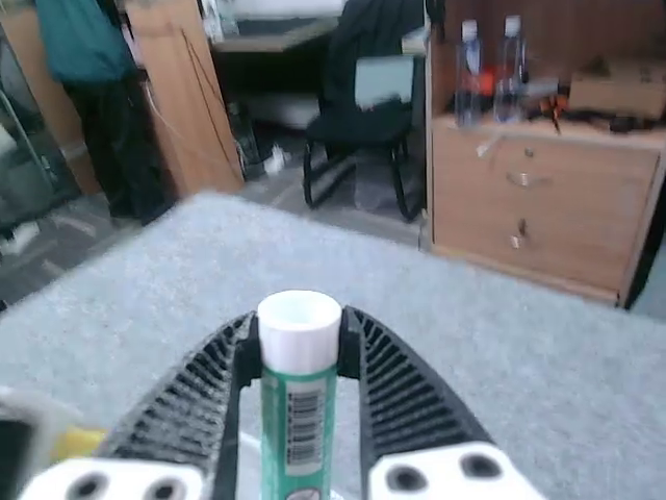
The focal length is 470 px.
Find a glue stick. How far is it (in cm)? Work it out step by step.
Pixel: (304, 353)
Endpoints: (261, 395), (334, 395)
Span in the image = 334 - 261 = 73 px
Physical span ≈ 1.9 cm
Depth = focal length × physical span / span in the image = 470 × 1.9 / 73 = 12.2 cm
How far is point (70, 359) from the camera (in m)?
0.49
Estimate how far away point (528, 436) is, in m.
0.36
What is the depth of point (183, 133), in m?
2.01
